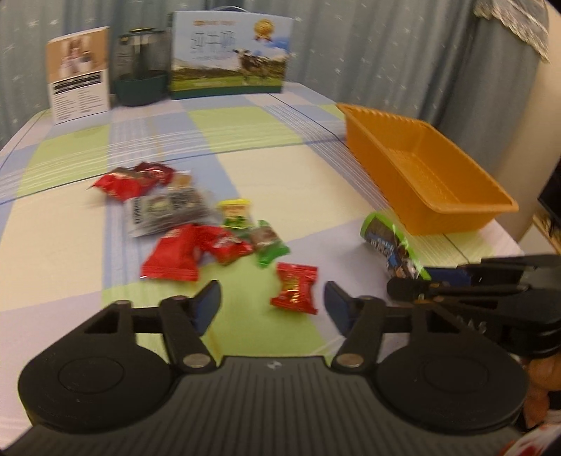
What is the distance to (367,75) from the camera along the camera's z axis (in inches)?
37.84

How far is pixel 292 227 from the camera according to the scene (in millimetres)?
255

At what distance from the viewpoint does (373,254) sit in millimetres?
244

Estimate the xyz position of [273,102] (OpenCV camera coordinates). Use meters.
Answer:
(-0.001, -0.263, 0.536)

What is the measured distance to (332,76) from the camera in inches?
33.02

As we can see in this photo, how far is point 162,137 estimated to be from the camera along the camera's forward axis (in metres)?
0.35

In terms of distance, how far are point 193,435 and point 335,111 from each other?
0.61 metres

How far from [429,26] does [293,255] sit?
4.034ft

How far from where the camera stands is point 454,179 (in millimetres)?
359

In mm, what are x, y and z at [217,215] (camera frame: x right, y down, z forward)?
(-52, -6, 240)

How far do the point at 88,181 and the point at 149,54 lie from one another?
322mm

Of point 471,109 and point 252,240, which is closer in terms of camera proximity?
point 252,240

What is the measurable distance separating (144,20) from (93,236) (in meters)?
0.69

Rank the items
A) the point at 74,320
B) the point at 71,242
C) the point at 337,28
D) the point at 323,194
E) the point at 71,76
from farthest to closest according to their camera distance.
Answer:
the point at 337,28, the point at 71,76, the point at 323,194, the point at 71,242, the point at 74,320

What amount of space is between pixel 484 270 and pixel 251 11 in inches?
30.64

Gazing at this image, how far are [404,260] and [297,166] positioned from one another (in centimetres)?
20.0

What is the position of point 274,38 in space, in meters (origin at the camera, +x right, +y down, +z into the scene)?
(0.001, -0.421, 0.493)

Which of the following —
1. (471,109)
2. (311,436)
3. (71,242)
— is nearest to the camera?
(311,436)

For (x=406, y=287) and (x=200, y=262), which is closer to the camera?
(x=406, y=287)

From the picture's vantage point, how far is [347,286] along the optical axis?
8.31 inches

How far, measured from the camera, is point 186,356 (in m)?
0.06

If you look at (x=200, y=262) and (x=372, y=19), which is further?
(x=372, y=19)

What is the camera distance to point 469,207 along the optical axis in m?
0.22
